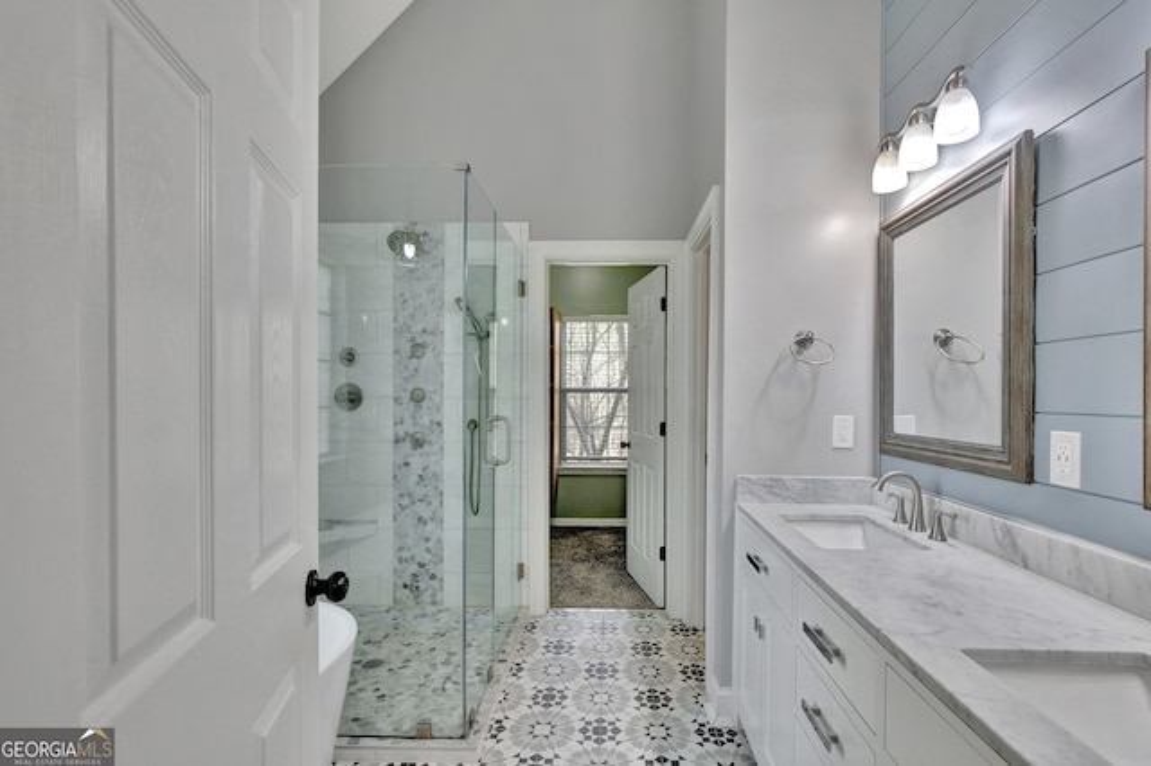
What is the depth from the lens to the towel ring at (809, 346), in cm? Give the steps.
Opposite edges: (789, 348), (835, 348)
Real size across the line of sight ≈ 17.5 cm
Size in the image = 835 - 789 = 46 px
Focal length ≈ 500 px
Depth = focal length * real size / size in the image = 500 * 17.5 / 46 = 190.2 cm
